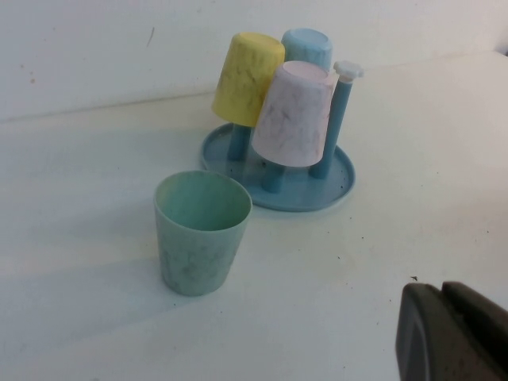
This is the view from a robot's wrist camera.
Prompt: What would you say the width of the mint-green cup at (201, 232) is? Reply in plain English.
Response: About 64 millimeters across.

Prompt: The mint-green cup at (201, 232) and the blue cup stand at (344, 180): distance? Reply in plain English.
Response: roughly 265 millimeters

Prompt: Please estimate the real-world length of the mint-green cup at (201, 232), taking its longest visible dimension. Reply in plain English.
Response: That's around 102 millimeters.

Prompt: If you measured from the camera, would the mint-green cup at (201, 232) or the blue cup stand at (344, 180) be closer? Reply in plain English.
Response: That's the mint-green cup.

